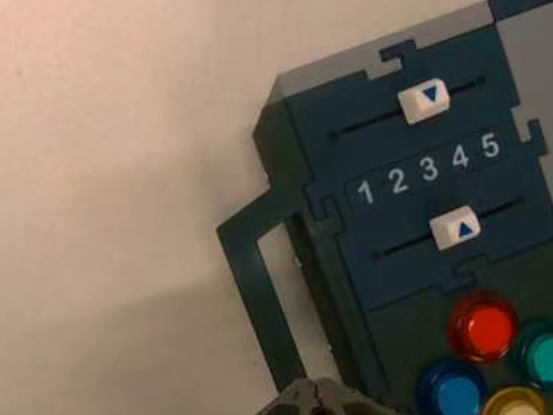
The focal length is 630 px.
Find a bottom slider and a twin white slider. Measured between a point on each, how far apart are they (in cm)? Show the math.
Bottom slider: at (456, 227), depth ~ 26.6 cm
Twin white slider: at (424, 101), depth ~ 25.9 cm
Offset across the image ~ 5.4 cm
Depth offset = 26.6 - 25.9 = 0.7 cm
Total distance = sqrt(offset across the image**2 + depth offset**2) = sqrt(5.4**2 + 0.7**2) = 5.4 cm
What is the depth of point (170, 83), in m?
0.347
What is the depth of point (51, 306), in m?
0.352
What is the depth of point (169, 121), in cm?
34.9
